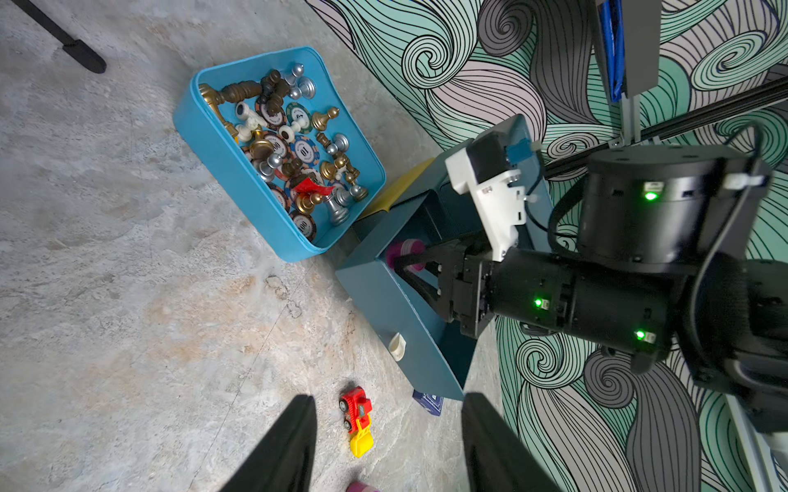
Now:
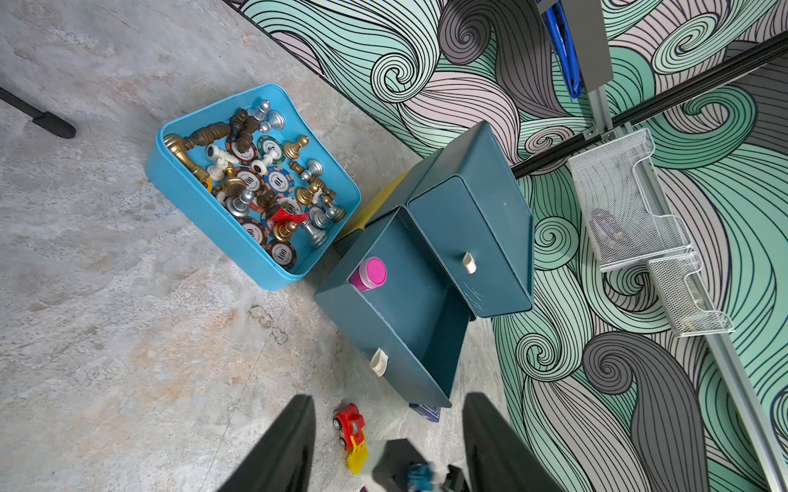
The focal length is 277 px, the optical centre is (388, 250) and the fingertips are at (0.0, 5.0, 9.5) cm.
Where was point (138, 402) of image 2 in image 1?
[150, 359]
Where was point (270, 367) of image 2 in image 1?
[282, 339]
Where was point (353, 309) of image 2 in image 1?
[379, 288]
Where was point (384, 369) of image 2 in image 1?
[402, 355]
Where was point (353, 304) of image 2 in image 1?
[379, 283]
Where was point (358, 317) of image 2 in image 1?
[381, 297]
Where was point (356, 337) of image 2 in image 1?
[374, 319]
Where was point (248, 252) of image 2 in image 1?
[273, 218]
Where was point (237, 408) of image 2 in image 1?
[247, 378]
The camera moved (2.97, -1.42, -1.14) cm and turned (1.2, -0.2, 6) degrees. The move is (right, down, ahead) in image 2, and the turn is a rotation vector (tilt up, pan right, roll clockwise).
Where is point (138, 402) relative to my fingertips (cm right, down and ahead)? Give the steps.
In image 1: (150, 359)
Lens distortion: small
With the camera's turn undone = (150, 359) rotated by (-1.2, 0.2, -6) degrees = (163, 390)
Disparity in x = 163 - 138 = 25 px
Pixels from centre = 163 - 388 = -225 px
Depth = (focal length × move right - pixels from centre × move ahead) / disparity = (277 × 2.97 - (-225) × (-1.14)) / 25 = (822.69 - 256.5) / 25 = 566.19 / 25 = 22.6 cm
Right of the camera ≈ -20.5 cm
Down from the camera ≈ 11.6 cm
From the fingertips = (right, down, depth) - fingertips = (-20.5, 11.6, 22.6) - (0.0, 5.0, 9.5) = (-20.5, 6.6, 13.1) cm
Between the fingers? no
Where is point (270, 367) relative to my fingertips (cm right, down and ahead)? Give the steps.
In image 1: (282, 339)
Lens distortion: small
With the camera's turn undone = (282, 339) rotated by (-1.2, 0.2, -6) degrees = (293, 356)
Disparity in x = 293 - 270 = 23 px
Pixels from centre = 293 - 388 = -95 px
Depth = (focal length × move right - pixels from centre × move ahead) / disparity = (277 × 2.97 - (-95) × (-1.14)) / 23 = (822.69 - 108.3) / 23 = 714.39 / 23 = 31.1 cm
Right of the camera ≈ -13.3 cm
Down from the camera ≈ 12.3 cm
From the fingertips = (right, down, depth) - fingertips = (-13.3, 12.3, 31.1) - (0.0, 5.0, 9.5) = (-13.3, 7.3, 21.6) cm
Between the fingers? no
